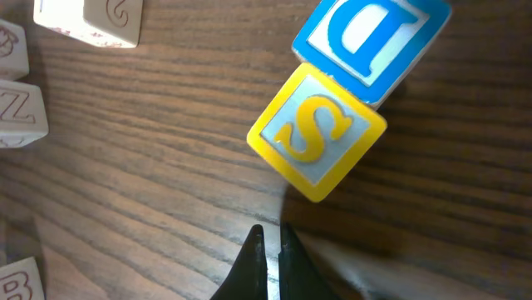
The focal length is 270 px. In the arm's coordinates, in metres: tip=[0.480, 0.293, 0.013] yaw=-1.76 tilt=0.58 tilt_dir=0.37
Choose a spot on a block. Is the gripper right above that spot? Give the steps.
Block: pixel (314, 132)
Spot straight below the gripper: (277, 235)
Offset right in the picture ≈ 0.020 m
Offset up in the picture ≈ 0.038 m
Picture right, in the arm's axes = (cos(yaw), sin(yaw)) = (cos(-1.76), sin(-1.76)) = (-0.188, -0.982)
Picture up, in the arm's axes = (-sin(yaw), cos(yaw)) = (0.982, -0.188)
Move = offset right * picture right + offset up * picture up = 0.020 * (-0.188, -0.982) + 0.038 * (0.982, -0.188) = (0.034, -0.027) m
Goal = tip + move = (0.480, 0.293) + (0.034, -0.027) = (0.514, 0.266) m
Distance to move = sqrt(0.034^2 + (-0.027)^2) = 0.043 m
Lined up (within 0.02 m)? 0.043 >= 0.02, so no
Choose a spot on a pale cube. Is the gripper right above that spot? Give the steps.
Pale cube: pixel (22, 112)
Spot straight below the gripper: (277, 235)
Offset right in the picture ≈ -0.141 m
Offset up in the picture ≈ 0.057 m
Picture right, in the arm's axes = (cos(yaw), sin(yaw)) = (cos(-1.76), sin(-1.76)) = (-0.188, -0.982)
Picture up, in the arm's axes = (-sin(yaw), cos(yaw)) = (0.982, -0.188)
Move = offset right * picture right + offset up * picture up = -0.141 * (-0.188, -0.982) + 0.057 * (0.982, -0.188) = (0.082, 0.128) m
Goal = tip + move = (0.480, 0.293) + (0.082, 0.128) = (0.562, 0.421) m
Distance to move = sqrt(0.082^2 + 0.128^2) = 0.152 m
Lined up (within 0.02 m)? 0.152 >= 0.02, so no
